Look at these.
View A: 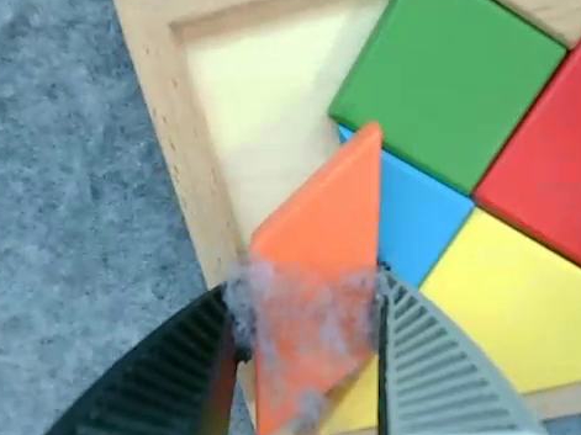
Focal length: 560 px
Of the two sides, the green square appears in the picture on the right.
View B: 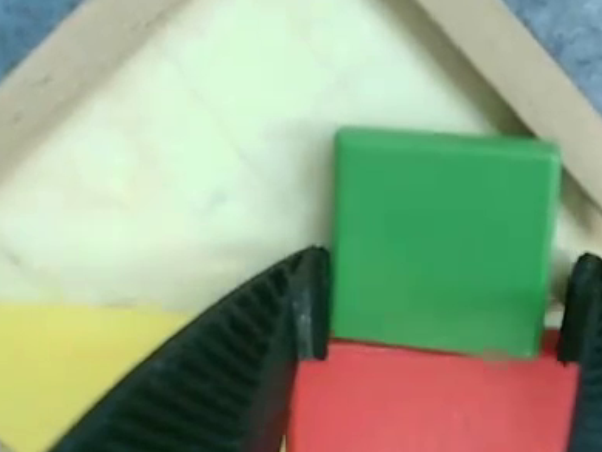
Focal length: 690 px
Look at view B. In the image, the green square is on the right.
